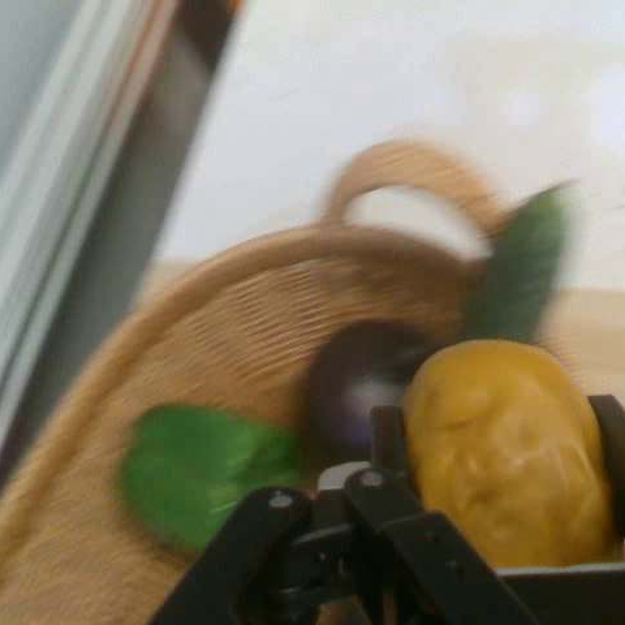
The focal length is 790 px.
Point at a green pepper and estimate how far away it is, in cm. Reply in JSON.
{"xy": [197, 468], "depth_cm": 37.6}
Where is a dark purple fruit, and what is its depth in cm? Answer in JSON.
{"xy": [358, 378], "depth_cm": 36.2}
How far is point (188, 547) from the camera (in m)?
0.37
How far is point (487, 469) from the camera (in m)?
0.15
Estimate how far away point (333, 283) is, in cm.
41.6
